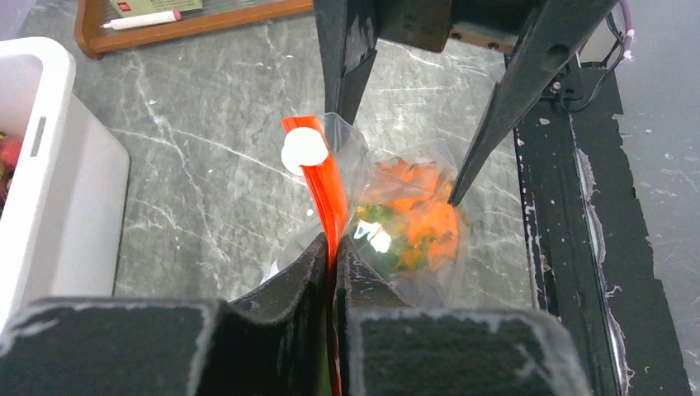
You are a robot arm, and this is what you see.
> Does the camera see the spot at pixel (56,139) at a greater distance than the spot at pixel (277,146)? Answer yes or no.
no
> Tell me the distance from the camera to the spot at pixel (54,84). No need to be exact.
approx. 285 millimetres
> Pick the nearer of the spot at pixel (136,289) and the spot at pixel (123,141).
the spot at pixel (136,289)
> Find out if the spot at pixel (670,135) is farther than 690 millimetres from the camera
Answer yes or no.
no
